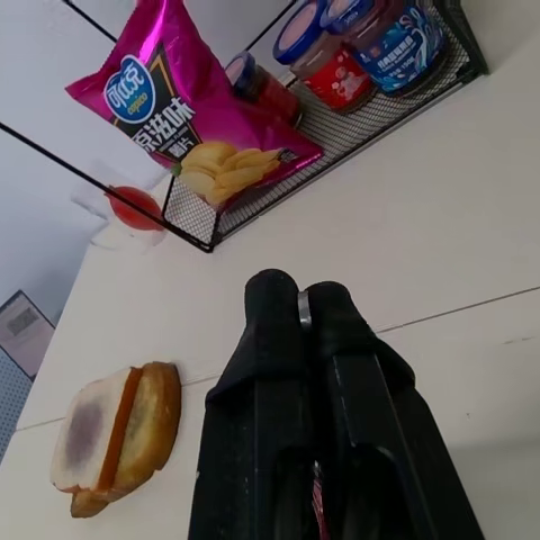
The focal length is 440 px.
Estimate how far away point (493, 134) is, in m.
0.257
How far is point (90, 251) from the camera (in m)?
0.838
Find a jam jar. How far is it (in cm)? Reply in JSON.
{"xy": [315, 55], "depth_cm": 33.9}
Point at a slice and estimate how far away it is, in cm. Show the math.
Location: (87, 450)
Endpoints: (77, 492), (107, 378)
Apparent size = sqrt((107 - 77)^2 + (492 - 378)^2) = 118 px
Actual size ≈ 10.0 cm
Distance = focal length * actual size / apparent size = 440 * 10.0 / 118 = 37.3 cm
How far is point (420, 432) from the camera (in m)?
0.062
